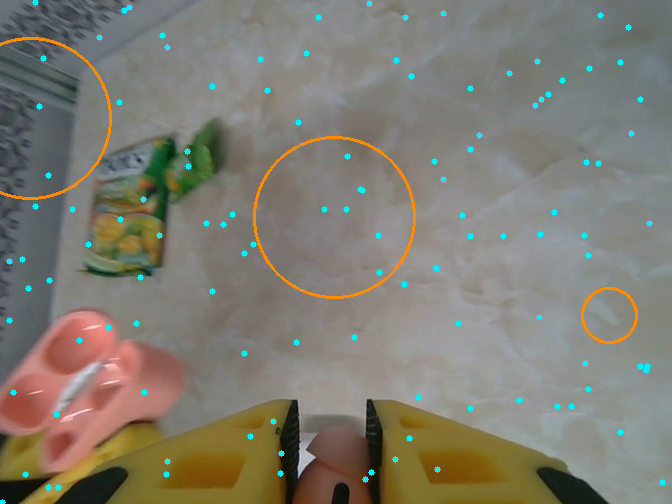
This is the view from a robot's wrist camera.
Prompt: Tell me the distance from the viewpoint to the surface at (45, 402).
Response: 169 mm.

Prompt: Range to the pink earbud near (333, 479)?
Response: 82 mm.

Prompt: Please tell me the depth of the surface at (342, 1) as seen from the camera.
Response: 367 mm.

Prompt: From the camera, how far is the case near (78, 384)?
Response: 169 mm.

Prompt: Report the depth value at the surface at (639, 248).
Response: 226 mm.

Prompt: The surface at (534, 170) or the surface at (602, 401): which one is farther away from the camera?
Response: The surface at (534, 170).

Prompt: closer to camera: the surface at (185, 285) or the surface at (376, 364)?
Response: The surface at (376, 364).

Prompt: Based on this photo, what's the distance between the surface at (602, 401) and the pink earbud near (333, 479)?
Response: 200 mm.

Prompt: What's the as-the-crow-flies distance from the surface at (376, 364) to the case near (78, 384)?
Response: 185 mm.

